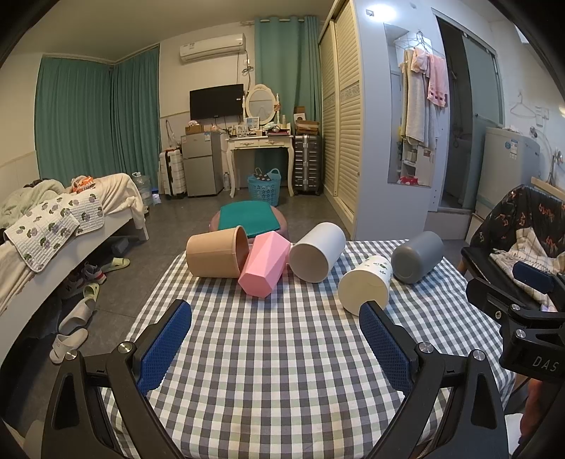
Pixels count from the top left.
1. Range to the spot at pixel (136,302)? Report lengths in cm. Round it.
97 cm.
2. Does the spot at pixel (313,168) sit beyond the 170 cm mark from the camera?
Yes.
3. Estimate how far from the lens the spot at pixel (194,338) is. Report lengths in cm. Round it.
25 cm.
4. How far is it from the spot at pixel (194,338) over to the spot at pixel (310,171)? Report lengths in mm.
2354 mm.
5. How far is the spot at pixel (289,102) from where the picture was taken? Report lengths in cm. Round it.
231 cm.
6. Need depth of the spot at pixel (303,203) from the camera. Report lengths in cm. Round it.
223 cm.
